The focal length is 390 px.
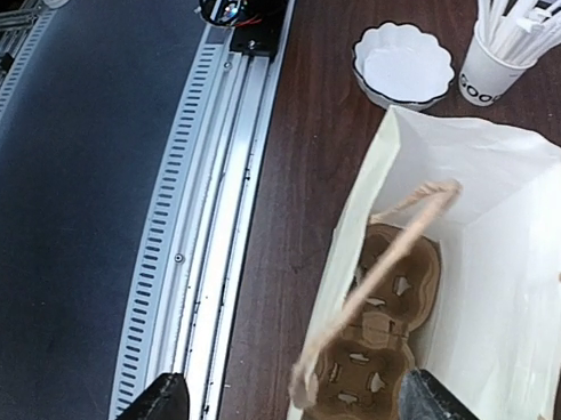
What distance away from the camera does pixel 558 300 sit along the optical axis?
0.17m

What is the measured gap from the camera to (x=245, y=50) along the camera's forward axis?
51.5cm

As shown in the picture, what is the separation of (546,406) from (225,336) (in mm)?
332

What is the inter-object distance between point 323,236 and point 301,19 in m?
0.34

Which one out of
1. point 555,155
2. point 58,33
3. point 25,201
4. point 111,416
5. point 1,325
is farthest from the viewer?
point 58,33

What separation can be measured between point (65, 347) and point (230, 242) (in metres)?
0.25

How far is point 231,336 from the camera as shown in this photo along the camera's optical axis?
414 millimetres

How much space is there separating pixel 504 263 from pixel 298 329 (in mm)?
244

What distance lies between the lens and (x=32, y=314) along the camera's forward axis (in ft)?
1.40

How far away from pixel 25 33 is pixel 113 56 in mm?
251

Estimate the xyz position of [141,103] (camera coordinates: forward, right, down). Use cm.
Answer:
(50.8, -19.7, -14.8)

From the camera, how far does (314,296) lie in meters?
0.42

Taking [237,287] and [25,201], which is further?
[25,201]

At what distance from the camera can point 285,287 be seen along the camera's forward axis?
1.401 feet

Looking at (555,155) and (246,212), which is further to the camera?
(246,212)

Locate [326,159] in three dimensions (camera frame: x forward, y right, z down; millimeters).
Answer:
(469, 56, -62)

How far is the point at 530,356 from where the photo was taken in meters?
0.17

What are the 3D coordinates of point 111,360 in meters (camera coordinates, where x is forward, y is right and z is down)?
(0.408, -0.200, 0.180)

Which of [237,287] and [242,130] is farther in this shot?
[242,130]

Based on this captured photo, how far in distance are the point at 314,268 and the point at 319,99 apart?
0.724ft

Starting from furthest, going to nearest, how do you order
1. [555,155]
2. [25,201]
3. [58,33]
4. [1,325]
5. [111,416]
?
[58,33] → [25,201] → [1,325] → [111,416] → [555,155]

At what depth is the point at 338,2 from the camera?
1.803 ft

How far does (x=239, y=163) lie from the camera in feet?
1.55
